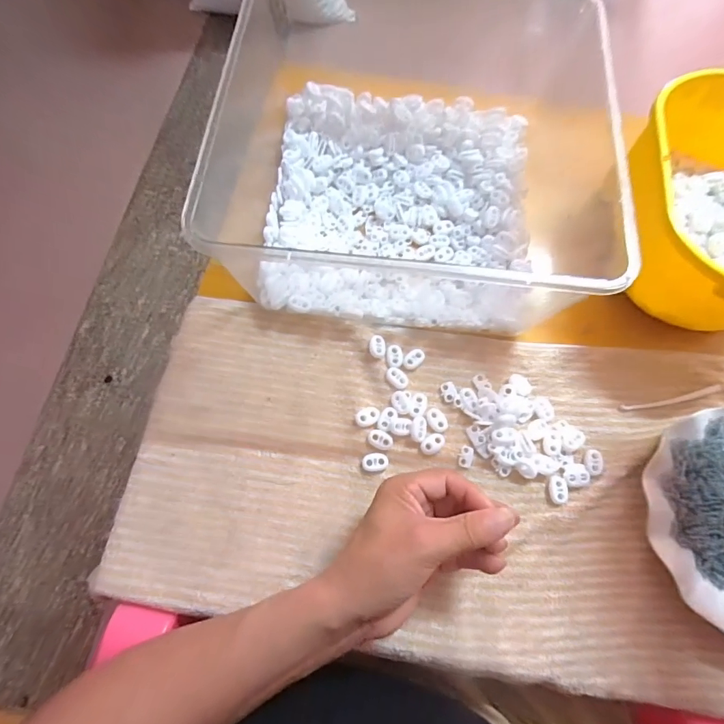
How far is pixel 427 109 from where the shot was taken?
0.460 meters

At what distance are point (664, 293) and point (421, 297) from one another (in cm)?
21.5

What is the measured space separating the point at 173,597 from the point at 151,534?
52 millimetres

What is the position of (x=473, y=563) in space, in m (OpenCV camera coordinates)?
(0.079, 0.143, 0.302)

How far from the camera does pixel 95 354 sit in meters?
0.917

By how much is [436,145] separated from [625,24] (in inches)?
53.35

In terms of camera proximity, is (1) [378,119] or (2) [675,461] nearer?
(2) [675,461]

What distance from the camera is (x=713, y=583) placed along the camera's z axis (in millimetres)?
337

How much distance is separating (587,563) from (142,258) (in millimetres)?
1039

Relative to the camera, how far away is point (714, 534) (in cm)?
34.4

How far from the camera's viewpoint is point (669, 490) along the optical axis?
1.166ft

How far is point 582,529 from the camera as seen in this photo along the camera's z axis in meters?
0.351

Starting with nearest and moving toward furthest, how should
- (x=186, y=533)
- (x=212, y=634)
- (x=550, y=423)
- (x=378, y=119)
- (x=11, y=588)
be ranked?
(x=212, y=634), (x=186, y=533), (x=550, y=423), (x=378, y=119), (x=11, y=588)

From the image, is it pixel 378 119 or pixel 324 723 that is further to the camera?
pixel 378 119

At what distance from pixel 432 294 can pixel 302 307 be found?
12.7 centimetres

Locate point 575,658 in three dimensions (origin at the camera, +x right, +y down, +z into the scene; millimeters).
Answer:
(161, 224, 323)

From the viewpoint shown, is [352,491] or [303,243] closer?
[352,491]

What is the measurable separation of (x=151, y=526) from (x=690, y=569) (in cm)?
43.7

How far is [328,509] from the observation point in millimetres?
355

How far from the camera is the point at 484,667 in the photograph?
32.4 centimetres

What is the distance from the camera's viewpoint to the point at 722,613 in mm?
330

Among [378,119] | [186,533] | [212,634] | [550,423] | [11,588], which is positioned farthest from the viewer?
[11,588]

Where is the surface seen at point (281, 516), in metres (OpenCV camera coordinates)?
(-0.067, 0.128, 0.352)
